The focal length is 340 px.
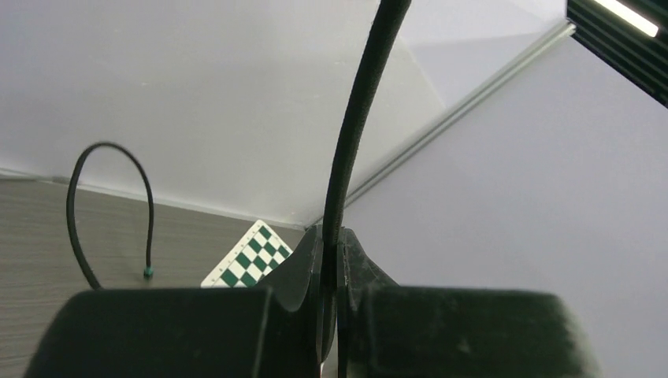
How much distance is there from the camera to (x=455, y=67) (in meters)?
0.845

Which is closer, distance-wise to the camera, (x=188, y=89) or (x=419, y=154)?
(x=188, y=89)

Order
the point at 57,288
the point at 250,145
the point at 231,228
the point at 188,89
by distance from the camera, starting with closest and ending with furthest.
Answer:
the point at 57,288 < the point at 188,89 < the point at 250,145 < the point at 231,228

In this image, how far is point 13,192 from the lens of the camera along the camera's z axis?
507 millimetres

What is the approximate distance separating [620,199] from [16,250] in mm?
1121

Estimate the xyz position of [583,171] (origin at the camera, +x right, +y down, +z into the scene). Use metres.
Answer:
(0.595, -0.044, 0.805)

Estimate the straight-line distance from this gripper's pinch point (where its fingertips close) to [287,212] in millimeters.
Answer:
879

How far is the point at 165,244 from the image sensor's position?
0.659 meters

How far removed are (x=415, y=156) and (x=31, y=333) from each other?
0.923m

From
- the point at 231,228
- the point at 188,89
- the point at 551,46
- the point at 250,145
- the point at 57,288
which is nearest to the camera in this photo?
the point at 57,288

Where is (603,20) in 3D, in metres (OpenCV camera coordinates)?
(2.109, -1.324, 2.641)

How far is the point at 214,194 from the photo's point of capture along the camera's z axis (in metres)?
0.800

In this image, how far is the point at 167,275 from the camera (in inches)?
24.41

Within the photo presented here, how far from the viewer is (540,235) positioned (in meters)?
0.818

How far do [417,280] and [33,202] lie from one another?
0.848m

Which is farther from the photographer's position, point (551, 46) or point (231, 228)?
point (551, 46)

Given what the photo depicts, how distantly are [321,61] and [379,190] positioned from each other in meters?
0.523

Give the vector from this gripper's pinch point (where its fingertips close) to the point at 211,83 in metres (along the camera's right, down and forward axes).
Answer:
(-0.203, -0.197, 0.422)

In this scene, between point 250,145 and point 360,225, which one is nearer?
point 250,145

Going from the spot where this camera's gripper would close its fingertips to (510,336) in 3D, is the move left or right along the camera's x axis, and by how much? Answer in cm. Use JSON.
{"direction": "right", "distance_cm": 1.9}

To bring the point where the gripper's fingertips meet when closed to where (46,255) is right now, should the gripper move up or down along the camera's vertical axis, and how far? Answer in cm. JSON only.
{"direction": "down", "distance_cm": 7.7}

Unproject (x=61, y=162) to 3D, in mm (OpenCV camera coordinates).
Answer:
(-452, -45, 557)

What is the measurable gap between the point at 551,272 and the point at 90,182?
99.1 cm

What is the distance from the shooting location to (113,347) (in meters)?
0.030

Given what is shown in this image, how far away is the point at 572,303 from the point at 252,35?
863 millimetres

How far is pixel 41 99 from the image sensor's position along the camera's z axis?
470 millimetres

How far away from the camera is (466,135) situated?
970mm
